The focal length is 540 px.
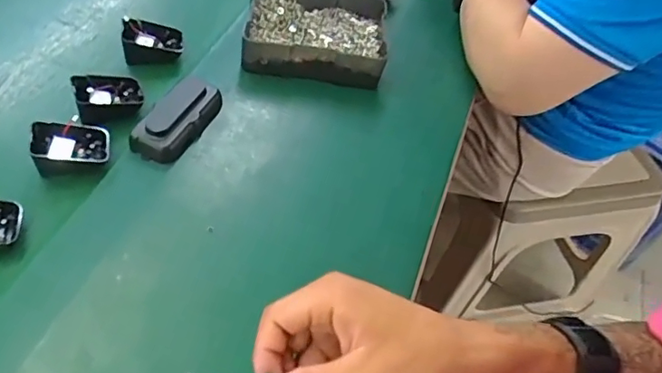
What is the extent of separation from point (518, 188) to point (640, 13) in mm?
337

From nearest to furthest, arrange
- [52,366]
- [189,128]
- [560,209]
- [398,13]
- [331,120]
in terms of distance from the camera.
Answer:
[52,366], [189,128], [331,120], [398,13], [560,209]

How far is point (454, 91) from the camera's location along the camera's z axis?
64.5cm

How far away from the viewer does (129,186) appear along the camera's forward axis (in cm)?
47.8

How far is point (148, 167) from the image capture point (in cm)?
49.1

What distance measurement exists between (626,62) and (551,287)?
86.0 centimetres

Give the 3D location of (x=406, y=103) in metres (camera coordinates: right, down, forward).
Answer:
(0.081, -0.092, 0.609)

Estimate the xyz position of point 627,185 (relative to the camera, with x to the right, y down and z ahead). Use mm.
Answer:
(471, -3, 931)

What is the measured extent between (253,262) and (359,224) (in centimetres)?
10.9

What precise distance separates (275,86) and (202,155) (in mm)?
137

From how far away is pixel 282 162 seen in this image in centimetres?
53.6

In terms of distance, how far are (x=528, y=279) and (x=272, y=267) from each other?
3.269 ft

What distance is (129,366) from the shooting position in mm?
395

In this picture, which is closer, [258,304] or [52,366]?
[52,366]

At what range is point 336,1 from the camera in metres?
0.650

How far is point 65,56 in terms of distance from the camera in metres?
0.587

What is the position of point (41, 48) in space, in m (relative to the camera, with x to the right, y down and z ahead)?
(-0.339, -0.161, 0.586)

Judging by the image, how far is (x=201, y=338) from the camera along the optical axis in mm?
429

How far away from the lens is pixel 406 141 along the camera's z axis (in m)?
0.576

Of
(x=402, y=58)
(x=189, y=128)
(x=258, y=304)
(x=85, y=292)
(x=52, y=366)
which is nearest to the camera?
(x=52, y=366)

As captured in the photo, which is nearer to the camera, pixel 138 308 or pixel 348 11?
pixel 138 308

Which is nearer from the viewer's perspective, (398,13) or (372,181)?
(372,181)

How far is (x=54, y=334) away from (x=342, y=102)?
0.368 meters
